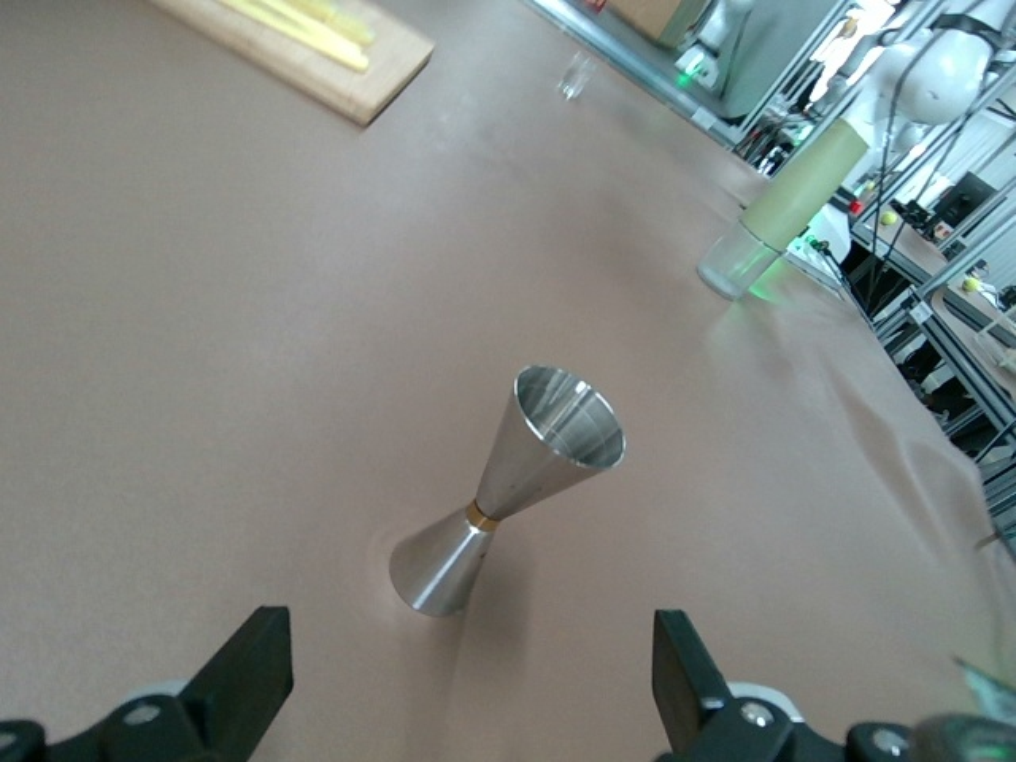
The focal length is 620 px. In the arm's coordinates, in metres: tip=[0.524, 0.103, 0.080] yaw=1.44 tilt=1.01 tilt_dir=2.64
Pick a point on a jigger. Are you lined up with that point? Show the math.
Jigger: pixel (505, 511)
Where the gripper would land if lowered straight down: (356, 730)
Error right in the picture ~ 0.027 m
Error up in the picture ~ 0.065 m
Picture right, in the arm's axes = (cos(yaw), sin(yaw)) = (cos(1.44), sin(1.44)) = (0.130, 0.991)
Picture up, in the arm's axes = (-sin(yaw), cos(yaw)) = (-0.991, 0.130)
Move = error right * picture right + error up * picture up = 0.027 * (0.130, 0.991) + 0.065 * (-0.991, 0.130) = (-0.061, 0.035) m
Target = tip + move = (0.524, 0.103) + (-0.061, 0.035) = (0.463, 0.138) m
Distance to move = sqrt((-0.061)**2 + 0.035**2) = 0.070 m
Lined up (within 0.02 m)? 0.070 >= 0.02, so no
